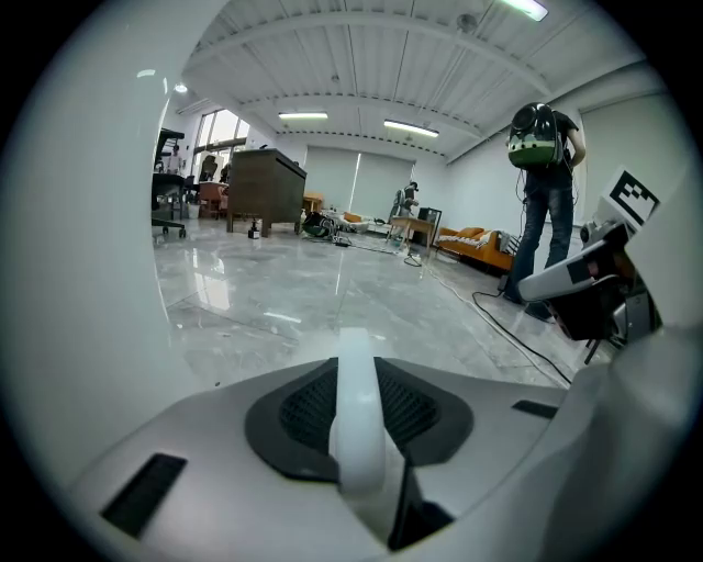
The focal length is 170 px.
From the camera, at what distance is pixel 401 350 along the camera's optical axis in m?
0.325

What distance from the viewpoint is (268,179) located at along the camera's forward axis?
114.3cm

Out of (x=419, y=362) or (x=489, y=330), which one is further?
(x=489, y=330)

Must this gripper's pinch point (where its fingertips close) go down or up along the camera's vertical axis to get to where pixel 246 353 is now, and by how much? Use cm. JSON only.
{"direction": "down", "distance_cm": 7.4}

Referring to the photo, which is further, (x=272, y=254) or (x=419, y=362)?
(x=272, y=254)

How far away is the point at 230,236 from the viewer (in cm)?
115.4

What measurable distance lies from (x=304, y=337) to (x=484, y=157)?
4.448 m

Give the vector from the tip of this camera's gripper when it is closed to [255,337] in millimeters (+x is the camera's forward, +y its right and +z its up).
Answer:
(171, -193, -58)

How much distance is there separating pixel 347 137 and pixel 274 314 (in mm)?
5765

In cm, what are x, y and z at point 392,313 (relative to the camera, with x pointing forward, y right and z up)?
(47.4, 11.9, -10.1)

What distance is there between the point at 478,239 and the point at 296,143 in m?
5.720

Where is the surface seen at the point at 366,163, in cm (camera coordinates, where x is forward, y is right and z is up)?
(446.8, 42.9, 358.3)

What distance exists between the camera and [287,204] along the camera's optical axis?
4.967ft

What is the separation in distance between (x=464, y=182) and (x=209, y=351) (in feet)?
16.305

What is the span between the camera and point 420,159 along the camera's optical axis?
409.6cm

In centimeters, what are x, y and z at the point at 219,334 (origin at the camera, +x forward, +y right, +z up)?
(26.0, -25.6, -10.6)

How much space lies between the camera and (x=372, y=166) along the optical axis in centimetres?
447.7

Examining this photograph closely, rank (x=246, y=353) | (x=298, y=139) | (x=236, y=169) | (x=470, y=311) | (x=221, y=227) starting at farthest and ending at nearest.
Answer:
(x=298, y=139), (x=221, y=227), (x=236, y=169), (x=470, y=311), (x=246, y=353)

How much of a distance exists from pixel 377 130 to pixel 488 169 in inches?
116.03

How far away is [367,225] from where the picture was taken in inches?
173.28

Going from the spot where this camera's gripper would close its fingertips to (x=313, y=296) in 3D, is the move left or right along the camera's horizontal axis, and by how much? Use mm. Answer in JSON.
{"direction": "left", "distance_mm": 123}

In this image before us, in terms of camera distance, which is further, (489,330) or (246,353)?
(489,330)

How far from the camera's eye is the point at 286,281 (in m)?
0.550

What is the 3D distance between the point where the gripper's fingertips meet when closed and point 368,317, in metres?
0.325

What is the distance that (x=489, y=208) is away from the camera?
248.5cm

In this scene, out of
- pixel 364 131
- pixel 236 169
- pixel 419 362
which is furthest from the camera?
pixel 364 131

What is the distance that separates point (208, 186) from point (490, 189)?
559.2 centimetres
